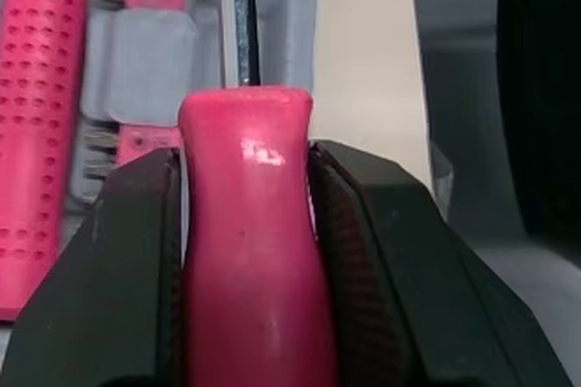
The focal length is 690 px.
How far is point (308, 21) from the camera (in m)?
0.186
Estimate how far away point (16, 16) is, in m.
0.175
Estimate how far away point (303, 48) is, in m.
0.184
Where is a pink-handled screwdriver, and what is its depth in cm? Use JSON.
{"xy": [243, 285], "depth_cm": 8.0}
